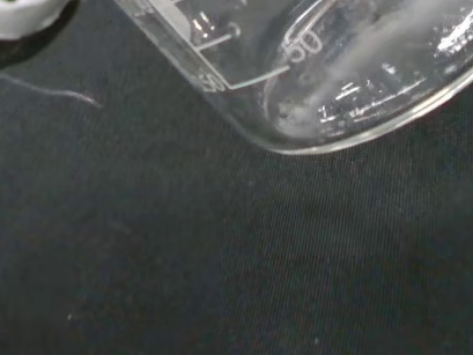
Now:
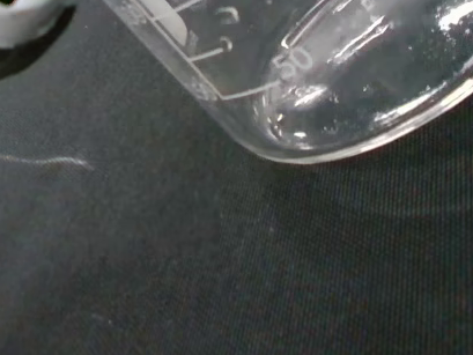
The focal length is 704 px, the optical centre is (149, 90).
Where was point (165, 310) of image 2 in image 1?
[171, 227]
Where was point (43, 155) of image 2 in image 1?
[51, 85]
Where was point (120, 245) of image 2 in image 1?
[131, 174]
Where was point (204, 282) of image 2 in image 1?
[201, 211]
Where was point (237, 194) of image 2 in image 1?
[226, 150]
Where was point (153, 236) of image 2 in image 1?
[158, 171]
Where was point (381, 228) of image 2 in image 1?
[330, 191]
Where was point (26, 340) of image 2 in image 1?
[55, 235]
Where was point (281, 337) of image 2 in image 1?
[258, 255]
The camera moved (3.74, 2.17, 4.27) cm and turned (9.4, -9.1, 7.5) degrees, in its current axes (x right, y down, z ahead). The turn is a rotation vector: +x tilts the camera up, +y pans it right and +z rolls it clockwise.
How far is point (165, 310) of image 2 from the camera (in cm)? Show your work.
In image 1: (171, 227)
Lens distortion: small
Without the rotation = (171, 227) rotated by (-9.4, 9.1, -7.5) degrees = (315, 344)
Parallax in x = 315 - 165 = 150 px
Pixels from centre = 315 - 149 = 166 px
Depth = (focal length · move right - pixels from centre · move ahead) / parallax = (704 · 3.74 - 166 · 4.27) / 150 = (2632.96 - 708.82) / 150 = 1924.14 / 150 = 12.8 cm
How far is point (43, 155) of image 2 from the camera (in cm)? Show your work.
In image 1: (51, 85)
Lens distortion: small
Without the rotation = (51, 85) rotated by (-9.4, 9.1, -7.5) degrees = (171, 206)
Parallax in x = 171 - 43 = 128 px
Pixels from centre = 171 - 149 = 22 px
Depth = (focal length · move right - pixels from centre · move ahead) / parallax = (704 · 3.74 - 22 · 4.27) / 128 = (2632.96 - 93.94) / 128 = 2539.02 / 128 = 19.8 cm
